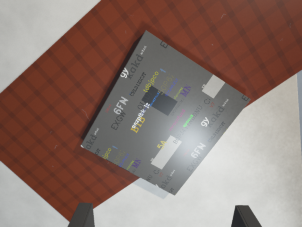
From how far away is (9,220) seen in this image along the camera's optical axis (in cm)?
44.4

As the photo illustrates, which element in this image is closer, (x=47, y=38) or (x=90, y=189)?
(x=47, y=38)

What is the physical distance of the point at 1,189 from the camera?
42.0 cm

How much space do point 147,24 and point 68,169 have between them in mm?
301

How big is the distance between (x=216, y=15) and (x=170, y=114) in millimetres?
167

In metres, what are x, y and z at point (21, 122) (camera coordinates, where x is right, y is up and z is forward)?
(-0.231, -0.016, 0.373)

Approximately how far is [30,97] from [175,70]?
250 mm

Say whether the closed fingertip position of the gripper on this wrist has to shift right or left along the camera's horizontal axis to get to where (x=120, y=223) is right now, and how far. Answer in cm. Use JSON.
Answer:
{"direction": "left", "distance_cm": 7.4}

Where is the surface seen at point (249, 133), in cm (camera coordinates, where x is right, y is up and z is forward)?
(17.9, -3.6, 37.9)

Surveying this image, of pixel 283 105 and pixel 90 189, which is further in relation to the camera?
pixel 90 189

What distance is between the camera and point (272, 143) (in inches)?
15.17

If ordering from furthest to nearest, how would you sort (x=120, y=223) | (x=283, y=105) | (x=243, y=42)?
(x=120, y=223) → (x=283, y=105) → (x=243, y=42)

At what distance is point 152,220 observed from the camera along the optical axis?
0.443 metres

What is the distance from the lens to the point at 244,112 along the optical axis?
36.7 cm

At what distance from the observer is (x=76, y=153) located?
39.2 cm

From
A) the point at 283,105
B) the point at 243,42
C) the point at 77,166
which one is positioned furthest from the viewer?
the point at 77,166

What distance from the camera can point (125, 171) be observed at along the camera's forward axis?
40.4 centimetres

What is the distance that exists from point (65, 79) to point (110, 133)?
0.382 feet

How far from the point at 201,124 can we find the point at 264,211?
0.836 feet

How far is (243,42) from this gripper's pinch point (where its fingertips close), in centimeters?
30.2

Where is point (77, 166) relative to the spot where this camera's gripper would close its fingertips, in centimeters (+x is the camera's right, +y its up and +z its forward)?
(-15.0, -4.1, 27.7)

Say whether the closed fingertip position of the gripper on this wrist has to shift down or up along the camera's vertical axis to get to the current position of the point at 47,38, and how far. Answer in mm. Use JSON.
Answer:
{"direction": "up", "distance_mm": 179}

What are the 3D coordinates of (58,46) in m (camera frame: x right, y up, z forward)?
(-0.147, 0.107, 0.332)

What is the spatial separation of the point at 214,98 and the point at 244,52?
0.087m

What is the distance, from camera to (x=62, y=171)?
404 millimetres

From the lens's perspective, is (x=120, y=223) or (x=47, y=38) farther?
(x=120, y=223)

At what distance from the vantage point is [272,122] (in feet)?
1.222
